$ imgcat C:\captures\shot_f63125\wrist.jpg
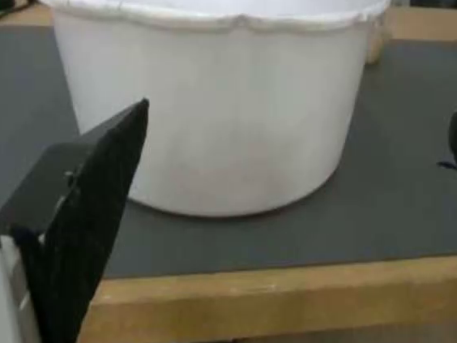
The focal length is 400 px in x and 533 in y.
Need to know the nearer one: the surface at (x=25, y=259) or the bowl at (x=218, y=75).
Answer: Looks like the surface at (x=25, y=259).
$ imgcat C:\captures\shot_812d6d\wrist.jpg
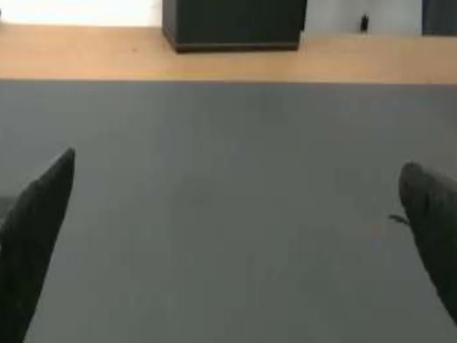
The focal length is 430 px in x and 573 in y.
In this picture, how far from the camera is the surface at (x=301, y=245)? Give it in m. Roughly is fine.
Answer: 0.28 m from the camera.
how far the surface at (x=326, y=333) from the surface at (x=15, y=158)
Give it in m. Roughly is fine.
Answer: About 0.26 m apart.
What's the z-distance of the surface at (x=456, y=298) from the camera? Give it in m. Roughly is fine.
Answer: Depth: 0.11 m.
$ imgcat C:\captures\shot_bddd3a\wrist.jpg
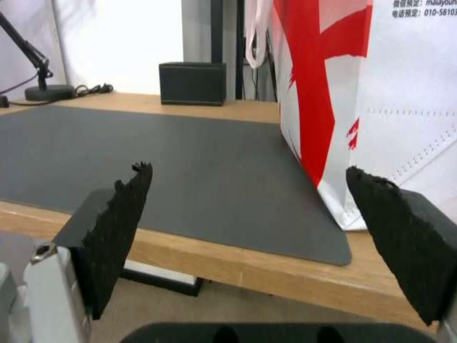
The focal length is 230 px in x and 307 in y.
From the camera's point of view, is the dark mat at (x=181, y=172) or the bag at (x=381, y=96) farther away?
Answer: The dark mat, I'd say.
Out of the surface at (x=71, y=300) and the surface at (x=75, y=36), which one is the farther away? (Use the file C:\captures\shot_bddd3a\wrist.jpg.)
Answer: I think the surface at (x=75, y=36).
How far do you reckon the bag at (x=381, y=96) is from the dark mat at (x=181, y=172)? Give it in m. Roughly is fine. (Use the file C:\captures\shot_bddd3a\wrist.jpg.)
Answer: Roughly 0.27 m.
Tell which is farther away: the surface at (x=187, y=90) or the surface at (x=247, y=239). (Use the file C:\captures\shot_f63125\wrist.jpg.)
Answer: It's the surface at (x=247, y=239).
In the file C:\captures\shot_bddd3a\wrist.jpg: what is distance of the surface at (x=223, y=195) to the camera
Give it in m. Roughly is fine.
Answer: The surface at (x=223, y=195) sits about 0.31 m away.
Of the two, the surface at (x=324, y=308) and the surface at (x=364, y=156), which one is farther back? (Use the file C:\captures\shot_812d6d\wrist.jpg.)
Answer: That's the surface at (x=364, y=156).
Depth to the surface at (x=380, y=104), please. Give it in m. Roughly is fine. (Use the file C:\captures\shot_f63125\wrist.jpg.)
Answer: The camera is 0.36 m from the surface at (x=380, y=104).
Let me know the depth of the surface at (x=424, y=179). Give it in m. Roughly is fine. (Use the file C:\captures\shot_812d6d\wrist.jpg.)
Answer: 0.12 m.
